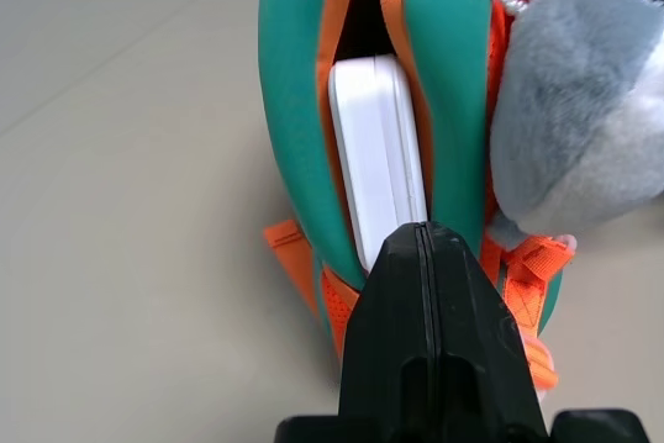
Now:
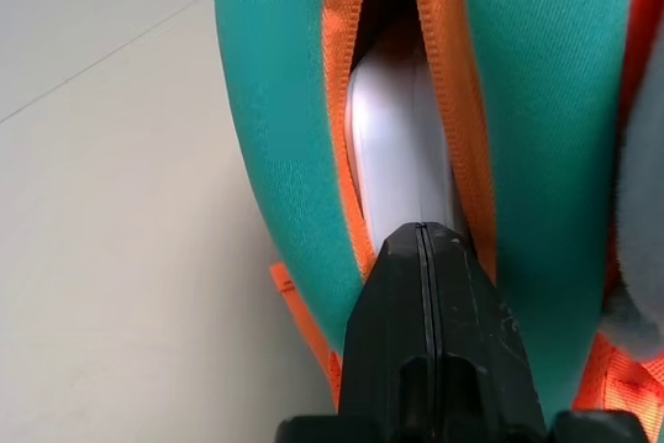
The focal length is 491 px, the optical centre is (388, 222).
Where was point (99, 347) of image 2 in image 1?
[145, 283]
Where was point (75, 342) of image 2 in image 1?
[127, 279]
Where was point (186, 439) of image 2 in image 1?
[218, 342]
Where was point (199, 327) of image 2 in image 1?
[219, 268]
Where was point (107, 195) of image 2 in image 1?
[136, 173]
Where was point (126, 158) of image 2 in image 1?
[147, 143]
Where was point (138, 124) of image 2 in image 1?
[153, 115]
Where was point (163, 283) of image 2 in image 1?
[188, 237]
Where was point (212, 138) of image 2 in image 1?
[216, 126]
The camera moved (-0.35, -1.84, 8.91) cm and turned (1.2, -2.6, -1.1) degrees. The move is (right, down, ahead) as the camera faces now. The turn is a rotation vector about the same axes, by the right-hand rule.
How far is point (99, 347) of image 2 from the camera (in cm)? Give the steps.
In image 1: (145, 283)
Lens distortion: small
Corrected for the turn = (145, 283) rotated by (-1.2, 2.6, 1.1) degrees = (170, 288)
Disparity in x = 170 − 99 = 71 px
Pixels from centre = 170 − 388 = -218 px
Depth = (focal length × move right − pixels from centre × move ahead) ÷ disparity = (491 × (-0.35) − (-218) × 8.91) ÷ 71 = (-171.85 − (-1942.38)) ÷ 71 = 1770.53 ÷ 71 = 24.9 cm
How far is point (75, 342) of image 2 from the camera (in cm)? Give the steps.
In image 1: (127, 279)
Lens distortion: small
Corrected for the turn = (127, 279) rotated by (-1.2, 2.6, 1.1) degrees = (153, 283)
Disparity in x = 153 − 75 = 78 px
Pixels from centre = 153 − 388 = -235 px
Depth = (focal length × move right − pixels from centre × move ahead) ÷ disparity = (491 × (-0.35) − (-235) × 8.91) ÷ 78 = (-171.85 − (-2093.85)) ÷ 78 = 1922 ÷ 78 = 24.6 cm
